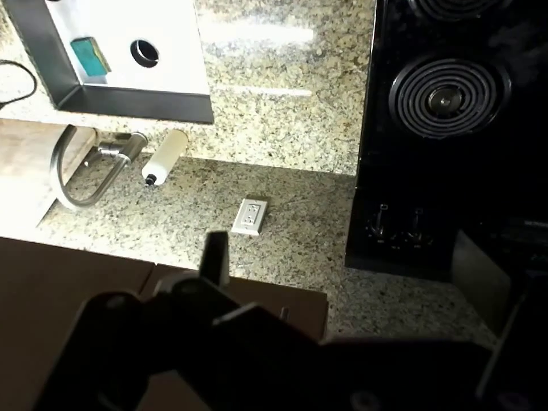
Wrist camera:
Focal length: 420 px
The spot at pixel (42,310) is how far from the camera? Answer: ~0.528 m.
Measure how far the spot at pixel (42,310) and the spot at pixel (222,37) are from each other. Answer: ~0.711 m.
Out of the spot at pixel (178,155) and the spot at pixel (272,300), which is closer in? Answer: The spot at pixel (272,300).
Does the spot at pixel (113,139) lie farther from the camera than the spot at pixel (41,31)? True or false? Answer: True.
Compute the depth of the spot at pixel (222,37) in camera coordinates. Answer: ~0.974 m.
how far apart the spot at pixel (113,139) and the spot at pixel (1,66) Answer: ~0.331 m.
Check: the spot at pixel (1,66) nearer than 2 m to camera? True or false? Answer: True.
